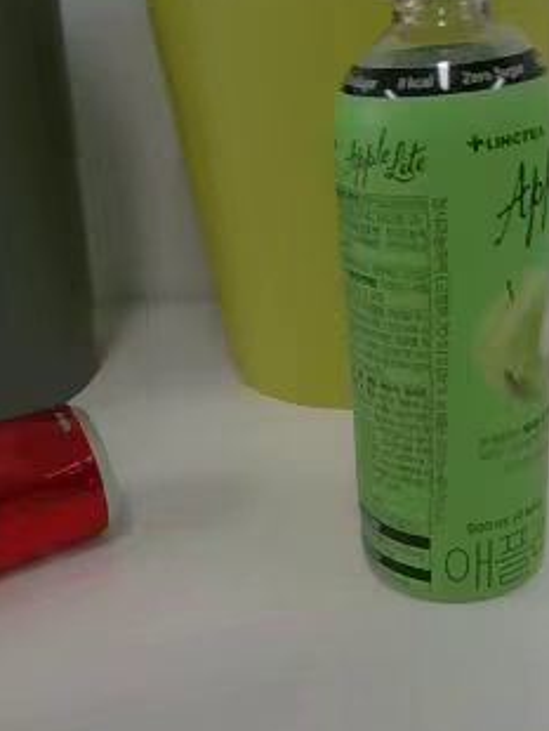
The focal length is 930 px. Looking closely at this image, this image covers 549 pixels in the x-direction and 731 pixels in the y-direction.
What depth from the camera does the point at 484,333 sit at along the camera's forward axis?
26.4 centimetres

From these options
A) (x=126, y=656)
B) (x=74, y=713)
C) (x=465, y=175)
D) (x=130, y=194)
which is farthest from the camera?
(x=130, y=194)

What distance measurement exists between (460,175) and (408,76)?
0.094 feet

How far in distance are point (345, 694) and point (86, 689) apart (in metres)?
0.08

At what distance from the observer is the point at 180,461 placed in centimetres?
41.8

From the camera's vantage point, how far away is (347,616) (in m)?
0.30

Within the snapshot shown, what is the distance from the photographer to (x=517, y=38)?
0.26 metres

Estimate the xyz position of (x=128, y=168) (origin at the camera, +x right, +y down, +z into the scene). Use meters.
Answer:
(-0.091, -0.121, 0.588)

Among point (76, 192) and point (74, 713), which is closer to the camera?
point (74, 713)

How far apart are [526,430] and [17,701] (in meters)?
0.18

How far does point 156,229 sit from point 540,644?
1.305ft

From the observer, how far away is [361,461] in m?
0.31

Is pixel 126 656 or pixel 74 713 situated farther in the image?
pixel 126 656

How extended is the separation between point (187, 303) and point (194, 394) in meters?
0.15

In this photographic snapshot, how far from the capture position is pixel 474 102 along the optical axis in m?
0.24

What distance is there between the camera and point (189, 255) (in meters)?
0.61

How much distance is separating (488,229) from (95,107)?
379mm

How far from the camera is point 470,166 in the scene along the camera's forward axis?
0.808ft

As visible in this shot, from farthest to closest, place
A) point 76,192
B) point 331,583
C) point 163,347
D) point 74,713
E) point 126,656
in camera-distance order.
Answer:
point 163,347 > point 76,192 > point 331,583 > point 126,656 > point 74,713

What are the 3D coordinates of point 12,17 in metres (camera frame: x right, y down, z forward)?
(-0.114, -0.151, 0.417)

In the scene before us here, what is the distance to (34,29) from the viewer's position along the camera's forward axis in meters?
0.43

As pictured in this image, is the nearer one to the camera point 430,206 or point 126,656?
point 430,206

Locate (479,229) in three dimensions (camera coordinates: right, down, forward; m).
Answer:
(0.055, -0.036, 0.253)
